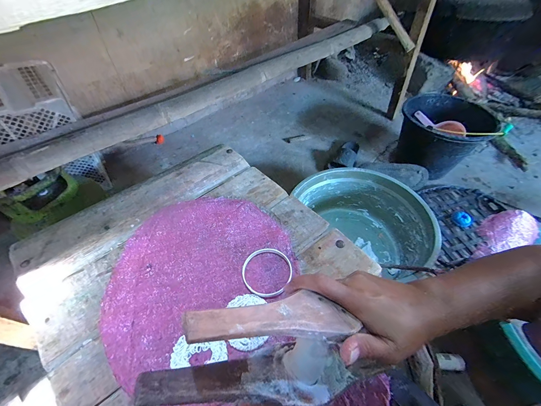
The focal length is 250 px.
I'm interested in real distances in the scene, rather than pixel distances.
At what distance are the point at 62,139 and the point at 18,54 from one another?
0.42m

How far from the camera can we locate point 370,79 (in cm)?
165.3

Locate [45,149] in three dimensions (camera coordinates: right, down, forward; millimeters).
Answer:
(-550, -130, 600)

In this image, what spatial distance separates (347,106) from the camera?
57.29 inches

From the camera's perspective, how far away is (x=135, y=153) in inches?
46.87

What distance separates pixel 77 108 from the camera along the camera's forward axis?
2.973 feet

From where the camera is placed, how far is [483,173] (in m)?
1.07

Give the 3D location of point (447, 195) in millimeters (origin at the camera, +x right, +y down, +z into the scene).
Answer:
(713, -31, 993)

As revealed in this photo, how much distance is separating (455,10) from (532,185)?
1.04 meters

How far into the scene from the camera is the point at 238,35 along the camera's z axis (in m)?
1.25

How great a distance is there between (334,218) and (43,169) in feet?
2.88

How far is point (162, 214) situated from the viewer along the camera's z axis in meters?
0.53

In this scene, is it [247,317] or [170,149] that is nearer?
[247,317]

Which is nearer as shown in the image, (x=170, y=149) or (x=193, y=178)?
(x=193, y=178)

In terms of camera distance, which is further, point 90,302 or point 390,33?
point 390,33

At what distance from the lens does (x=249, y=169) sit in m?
0.62

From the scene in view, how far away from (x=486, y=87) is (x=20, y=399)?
90.62 inches

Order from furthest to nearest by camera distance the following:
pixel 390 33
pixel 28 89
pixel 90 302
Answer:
pixel 390 33 > pixel 28 89 > pixel 90 302

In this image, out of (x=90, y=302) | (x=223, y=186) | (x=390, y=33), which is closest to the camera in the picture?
(x=90, y=302)

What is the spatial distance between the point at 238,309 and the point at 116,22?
3.858 feet

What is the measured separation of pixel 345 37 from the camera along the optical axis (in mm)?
1097

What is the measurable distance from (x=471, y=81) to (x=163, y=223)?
1806 millimetres

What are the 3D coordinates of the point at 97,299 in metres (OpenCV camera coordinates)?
(-0.299, 0.166, 0.425)
